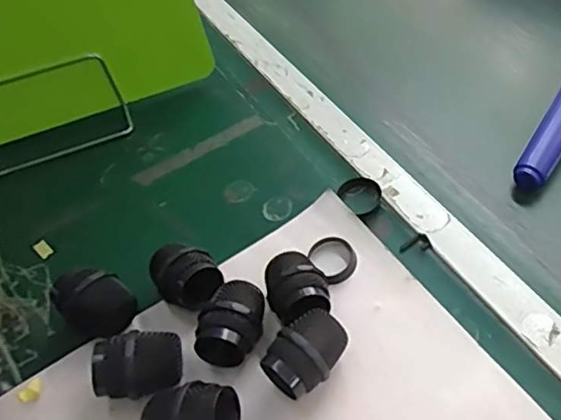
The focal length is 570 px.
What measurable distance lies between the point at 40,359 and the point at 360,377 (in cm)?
26.5

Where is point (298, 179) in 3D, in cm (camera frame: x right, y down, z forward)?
(2.0, -3.1, 58.6)

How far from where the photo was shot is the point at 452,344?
17.45 inches

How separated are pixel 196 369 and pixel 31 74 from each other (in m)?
0.380

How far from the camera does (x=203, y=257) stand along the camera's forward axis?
1.614 feet

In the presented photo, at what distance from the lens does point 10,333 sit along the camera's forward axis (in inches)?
21.39

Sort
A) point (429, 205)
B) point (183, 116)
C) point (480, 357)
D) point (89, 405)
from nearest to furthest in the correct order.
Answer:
point (480, 357) < point (89, 405) < point (429, 205) < point (183, 116)

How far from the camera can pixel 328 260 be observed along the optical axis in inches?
19.68

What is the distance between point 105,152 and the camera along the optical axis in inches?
26.25

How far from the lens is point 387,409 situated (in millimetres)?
417

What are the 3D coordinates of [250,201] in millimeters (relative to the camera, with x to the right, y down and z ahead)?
(-27, -9, 577)

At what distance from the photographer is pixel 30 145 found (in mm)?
705

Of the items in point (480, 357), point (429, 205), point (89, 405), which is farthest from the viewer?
point (429, 205)

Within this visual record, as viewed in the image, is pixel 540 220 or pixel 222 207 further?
pixel 222 207

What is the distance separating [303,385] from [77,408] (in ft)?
0.590

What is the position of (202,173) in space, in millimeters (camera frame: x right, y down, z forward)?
(-78, -39, 616)

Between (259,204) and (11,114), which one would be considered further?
(11,114)

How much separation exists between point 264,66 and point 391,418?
17.77 inches

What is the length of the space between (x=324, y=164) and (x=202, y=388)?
26.1 centimetres

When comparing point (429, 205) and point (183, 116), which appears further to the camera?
point (183, 116)

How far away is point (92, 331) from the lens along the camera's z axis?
0.506 meters

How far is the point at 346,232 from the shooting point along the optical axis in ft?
1.706

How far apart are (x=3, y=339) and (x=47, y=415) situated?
0.294 ft
